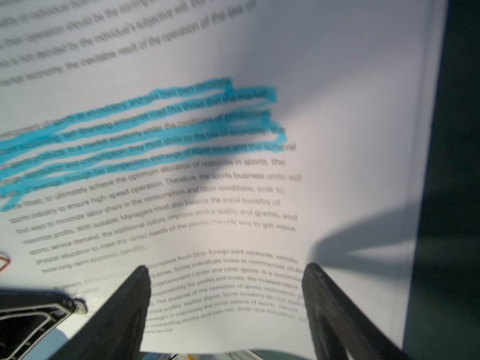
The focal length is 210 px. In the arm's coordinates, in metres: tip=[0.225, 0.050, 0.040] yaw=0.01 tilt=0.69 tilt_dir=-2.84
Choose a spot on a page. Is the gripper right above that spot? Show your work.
Page: pixel (181, 128)
Spot straight below the gripper: (251, 242)
Offset right in the picture ≈ -0.034 m
Offset up in the picture ≈ 0.053 m
Picture right, in the arm's axes = (cos(yaw), sin(yaw)) = (cos(0.01), sin(0.01)) = (1.000, 0.010)
Picture up, in the arm's axes = (-sin(yaw), cos(yaw)) = (-0.010, 1.000)
Move = offset right × picture right + offset up × picture up = -0.034 × (1.000, 0.010) + 0.053 × (-0.010, 1.000) = (-0.035, 0.053) m
Target = tip + move = (0.225, 0.050) + (-0.035, 0.053) = (0.190, 0.103) m
Length of the move = √((-0.035)² + 0.053²) = 0.064 m
Lined up (within 0.02 m)? 0.064 ≥ 0.02, so no
